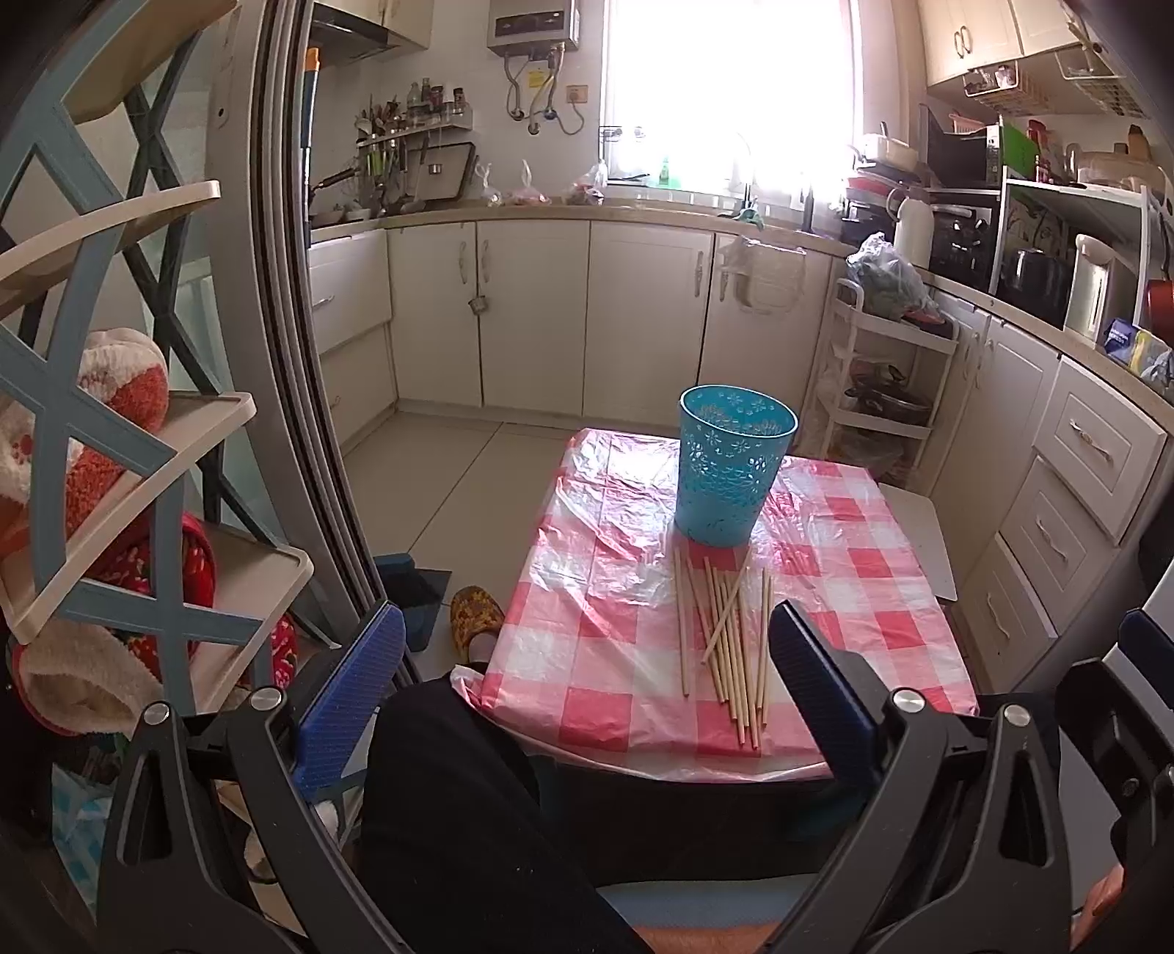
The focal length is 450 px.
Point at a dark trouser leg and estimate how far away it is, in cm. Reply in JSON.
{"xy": [456, 806], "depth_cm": 24.0}
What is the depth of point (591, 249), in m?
1.26
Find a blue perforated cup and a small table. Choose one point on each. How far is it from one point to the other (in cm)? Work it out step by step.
Blue perforated cup: at (730, 464), depth ≈ 45.0 cm
Small table: at (632, 660), depth ≈ 38.4 cm
Difference across the image ≈ 20.8 cm
Depth difference = 45.0 − 38.4 = 6.6 cm
Straight-line distance = √(difference across the image² + depth difference²) = √(20.8² + 6.6²) = 21.8 cm
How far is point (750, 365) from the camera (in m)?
1.35
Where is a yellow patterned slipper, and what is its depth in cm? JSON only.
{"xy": [477, 620], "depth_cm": 81.5}
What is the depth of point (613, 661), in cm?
38.1
